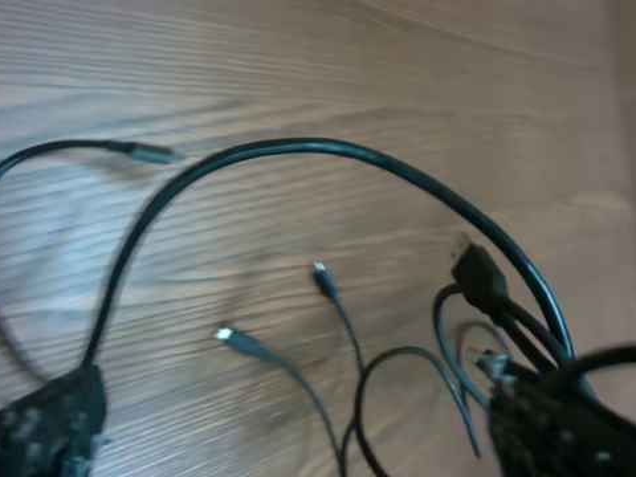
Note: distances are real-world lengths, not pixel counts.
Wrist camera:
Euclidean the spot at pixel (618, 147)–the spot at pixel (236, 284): 75.6 centimetres.
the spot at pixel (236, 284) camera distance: 30.8 centimetres.
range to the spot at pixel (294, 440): 32.9 centimetres.
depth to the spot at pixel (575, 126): 66.2 centimetres.
